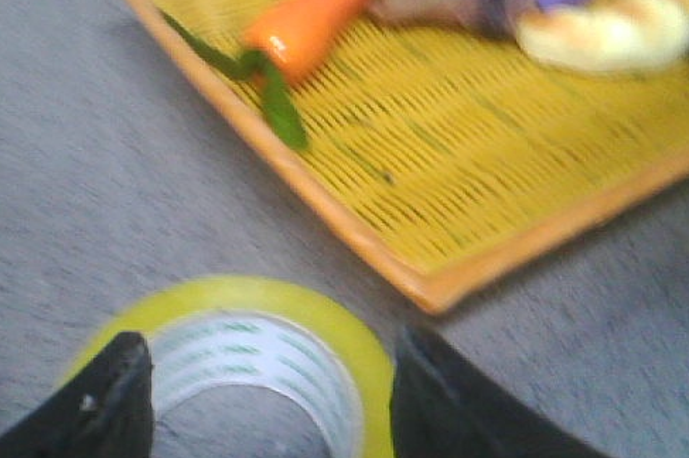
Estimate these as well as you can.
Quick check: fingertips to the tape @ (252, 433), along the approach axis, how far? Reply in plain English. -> Still 122 millimeters.
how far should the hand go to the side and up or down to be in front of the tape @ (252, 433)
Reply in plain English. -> About 4 millimeters to the left and 100 millimeters down.
